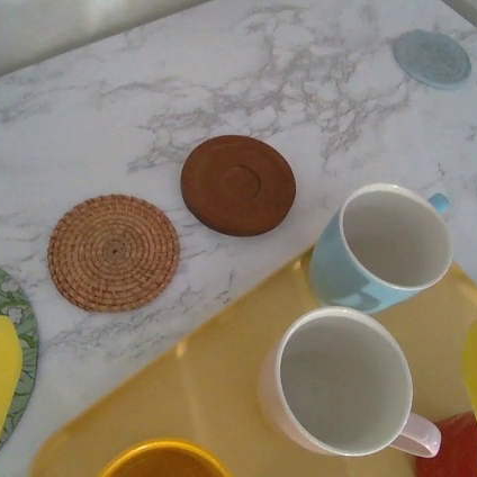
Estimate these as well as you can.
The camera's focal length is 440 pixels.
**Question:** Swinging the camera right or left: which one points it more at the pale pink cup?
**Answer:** Right.

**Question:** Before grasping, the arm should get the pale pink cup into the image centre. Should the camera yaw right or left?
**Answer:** Right.

